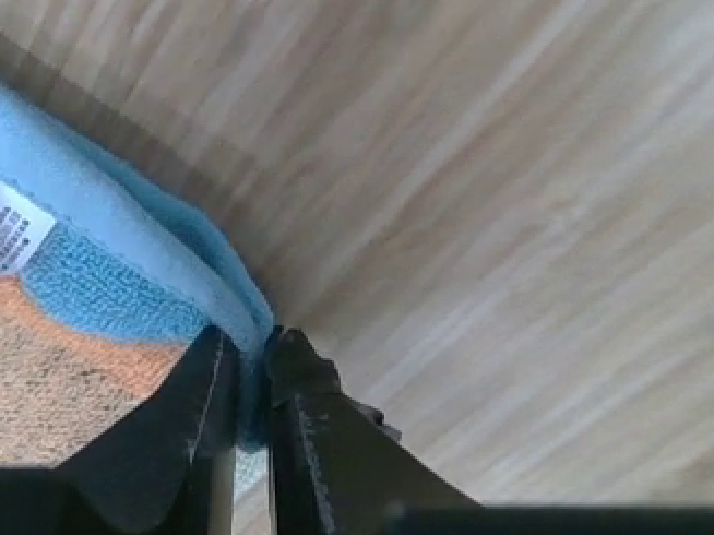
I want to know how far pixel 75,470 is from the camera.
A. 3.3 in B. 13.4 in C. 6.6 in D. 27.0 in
A
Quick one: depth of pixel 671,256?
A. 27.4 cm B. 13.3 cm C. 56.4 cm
B
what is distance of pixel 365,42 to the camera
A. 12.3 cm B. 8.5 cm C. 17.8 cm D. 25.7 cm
A
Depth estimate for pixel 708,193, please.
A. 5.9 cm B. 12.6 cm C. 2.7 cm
B
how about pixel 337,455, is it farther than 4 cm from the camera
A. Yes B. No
A
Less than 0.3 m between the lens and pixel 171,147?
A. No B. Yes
B
